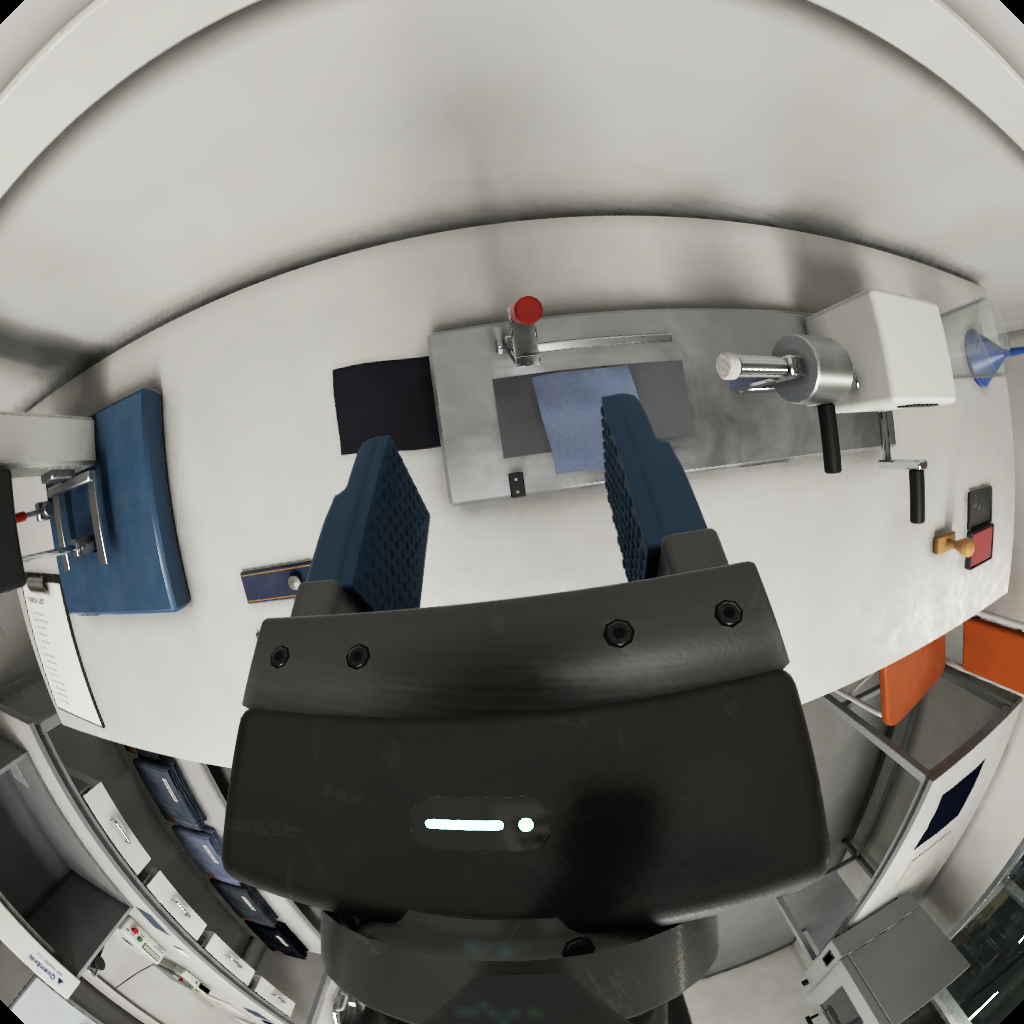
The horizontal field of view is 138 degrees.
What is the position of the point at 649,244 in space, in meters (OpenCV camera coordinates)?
(0.163, -0.317, 0.418)

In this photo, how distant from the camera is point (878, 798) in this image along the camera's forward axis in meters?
1.383

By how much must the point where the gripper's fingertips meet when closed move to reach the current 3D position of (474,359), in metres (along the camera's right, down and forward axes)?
(-0.035, -0.136, 0.274)

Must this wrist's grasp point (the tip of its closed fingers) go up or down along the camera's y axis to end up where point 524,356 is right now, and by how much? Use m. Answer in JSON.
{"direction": "up", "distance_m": 0.083}

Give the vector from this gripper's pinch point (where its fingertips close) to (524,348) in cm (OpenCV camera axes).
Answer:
(1.0, -8.8, 12.5)

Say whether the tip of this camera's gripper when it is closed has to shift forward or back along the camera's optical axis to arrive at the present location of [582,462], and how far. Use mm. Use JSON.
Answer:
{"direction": "forward", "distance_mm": 282}

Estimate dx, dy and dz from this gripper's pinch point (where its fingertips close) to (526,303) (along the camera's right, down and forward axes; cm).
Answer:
(0.9, -9.0, 6.8)

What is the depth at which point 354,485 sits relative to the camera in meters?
0.107

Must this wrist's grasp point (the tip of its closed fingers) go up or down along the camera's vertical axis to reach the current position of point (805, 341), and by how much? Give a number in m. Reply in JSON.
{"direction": "up", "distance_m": 0.110}

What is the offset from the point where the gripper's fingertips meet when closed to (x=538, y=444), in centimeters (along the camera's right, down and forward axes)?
(2.8, -5.1, 28.2)

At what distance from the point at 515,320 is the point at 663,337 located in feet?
0.582

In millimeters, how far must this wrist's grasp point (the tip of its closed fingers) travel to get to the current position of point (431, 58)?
318

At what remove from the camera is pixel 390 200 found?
0.358m

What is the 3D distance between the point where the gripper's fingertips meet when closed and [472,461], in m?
0.288

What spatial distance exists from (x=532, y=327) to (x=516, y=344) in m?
0.015

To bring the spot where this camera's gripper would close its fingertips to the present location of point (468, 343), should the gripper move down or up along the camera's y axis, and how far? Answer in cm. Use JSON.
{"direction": "up", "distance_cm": 15.3}

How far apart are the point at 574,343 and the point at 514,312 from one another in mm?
153

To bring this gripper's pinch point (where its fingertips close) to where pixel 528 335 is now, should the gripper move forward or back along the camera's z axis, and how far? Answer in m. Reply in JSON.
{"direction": "forward", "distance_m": 0.121}

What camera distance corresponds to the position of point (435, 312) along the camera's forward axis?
42.7 cm

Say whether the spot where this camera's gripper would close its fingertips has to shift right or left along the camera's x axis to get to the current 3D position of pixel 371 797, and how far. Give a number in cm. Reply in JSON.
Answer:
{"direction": "left", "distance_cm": 1.8}
